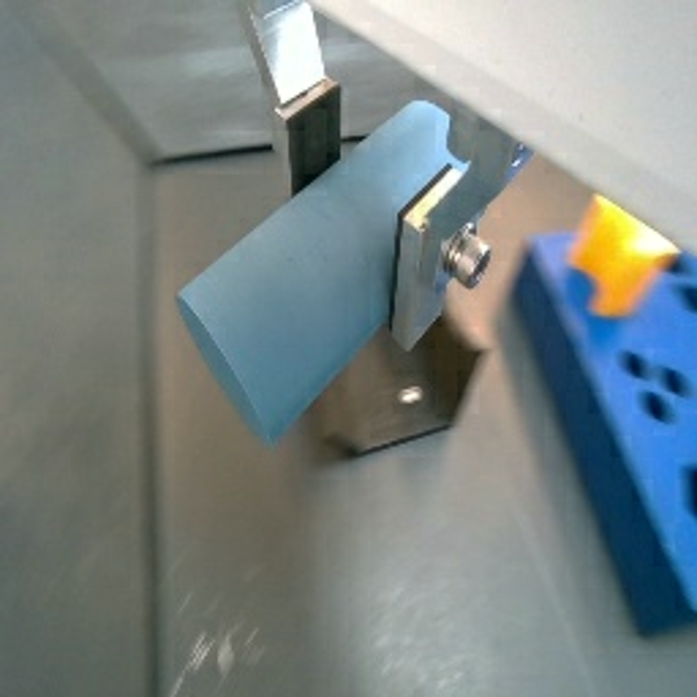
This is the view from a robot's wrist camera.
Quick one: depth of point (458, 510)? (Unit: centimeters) 29.8cm
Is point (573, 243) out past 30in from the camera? nope
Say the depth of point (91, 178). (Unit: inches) 14.6in
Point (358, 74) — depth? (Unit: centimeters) 47.7cm
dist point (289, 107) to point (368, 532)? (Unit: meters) 0.221m
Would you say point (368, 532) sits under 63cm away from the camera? yep
